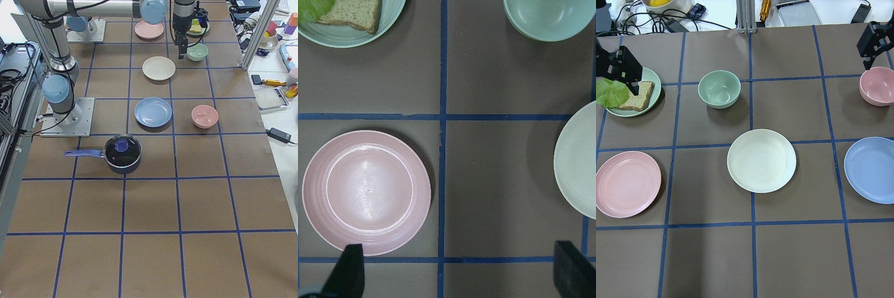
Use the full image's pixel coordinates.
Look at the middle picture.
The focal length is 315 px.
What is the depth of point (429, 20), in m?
0.48
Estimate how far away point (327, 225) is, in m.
0.52
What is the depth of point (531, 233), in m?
0.53
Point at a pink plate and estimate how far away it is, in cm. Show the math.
Location: (367, 192)
Edge pixels: (303, 177), (429, 207)
Apparent size = √((429 - 303)² + (207 - 177)²) = 130 px
True size ≈ 20.8 cm
Depth = focal length · true size / apparent size = 315 · 20.8 / 130 = 50.4 cm
